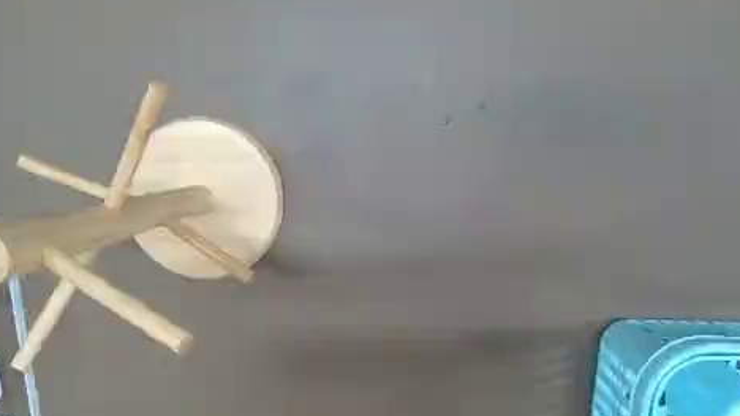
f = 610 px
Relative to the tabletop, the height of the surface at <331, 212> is 0.000 m.
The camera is 0.579 m above the tabletop.
